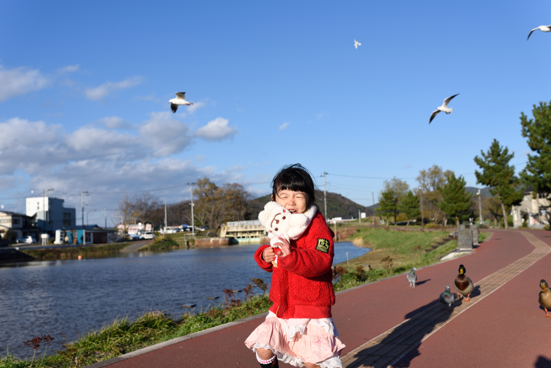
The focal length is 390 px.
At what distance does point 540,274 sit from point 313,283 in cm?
1144

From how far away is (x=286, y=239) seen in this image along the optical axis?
2.30 meters

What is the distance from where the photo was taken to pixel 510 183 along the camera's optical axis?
5020 cm

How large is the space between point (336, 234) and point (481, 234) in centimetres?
2788

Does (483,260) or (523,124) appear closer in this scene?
(483,260)

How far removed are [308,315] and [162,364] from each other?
3.00 metres

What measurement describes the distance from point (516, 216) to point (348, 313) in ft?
201

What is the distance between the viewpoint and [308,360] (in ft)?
7.76

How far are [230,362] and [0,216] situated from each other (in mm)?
84008

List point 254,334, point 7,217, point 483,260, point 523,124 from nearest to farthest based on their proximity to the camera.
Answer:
point 254,334 → point 483,260 → point 523,124 → point 7,217

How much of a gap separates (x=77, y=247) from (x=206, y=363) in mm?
56360

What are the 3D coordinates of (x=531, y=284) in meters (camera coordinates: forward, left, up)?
(9.49, -6.18, -2.43)

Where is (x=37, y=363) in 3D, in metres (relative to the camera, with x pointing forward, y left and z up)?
(6.06, 3.68, -2.78)

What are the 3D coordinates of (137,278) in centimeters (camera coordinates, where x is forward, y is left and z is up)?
(2479, 870, -598)

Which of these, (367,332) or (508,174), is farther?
(508,174)

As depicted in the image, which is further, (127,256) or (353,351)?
(127,256)

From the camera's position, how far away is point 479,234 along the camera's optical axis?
103 ft

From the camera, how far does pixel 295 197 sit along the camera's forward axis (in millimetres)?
2535

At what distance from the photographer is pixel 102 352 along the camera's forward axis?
6661mm

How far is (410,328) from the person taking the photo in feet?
19.5

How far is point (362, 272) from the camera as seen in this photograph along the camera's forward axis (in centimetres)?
1296

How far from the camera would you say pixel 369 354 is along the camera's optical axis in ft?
15.4

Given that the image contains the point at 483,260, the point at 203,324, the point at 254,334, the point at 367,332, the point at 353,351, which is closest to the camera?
the point at 254,334
